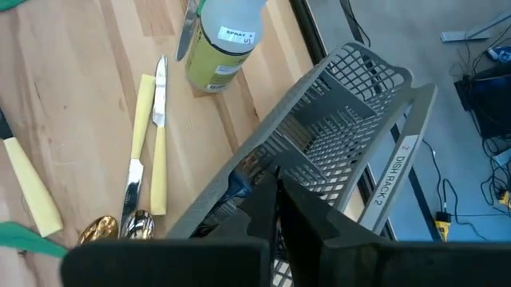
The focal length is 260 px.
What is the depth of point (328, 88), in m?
0.324
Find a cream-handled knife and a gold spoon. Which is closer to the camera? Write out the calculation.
Cream-handled knife: pixel (158, 178), depth ≈ 31.4 cm
Gold spoon: pixel (101, 229), depth ≈ 28.5 cm
Depths: 28.5 < 31.4
Answer: gold spoon
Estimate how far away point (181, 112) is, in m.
0.355
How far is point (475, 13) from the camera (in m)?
2.243
